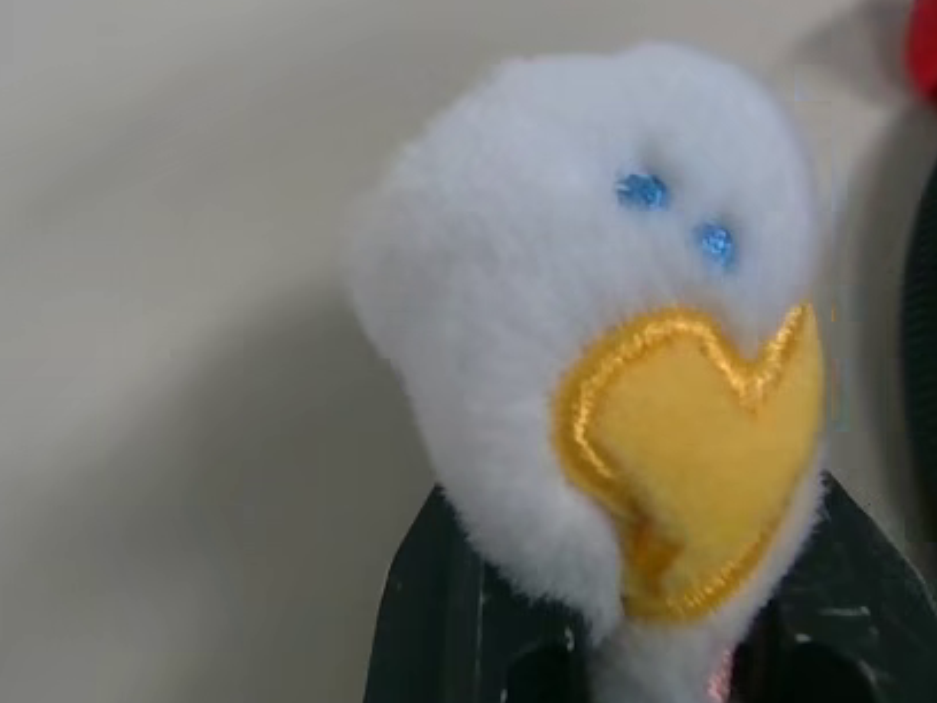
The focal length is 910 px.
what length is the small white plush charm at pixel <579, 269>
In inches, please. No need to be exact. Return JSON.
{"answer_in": 2}
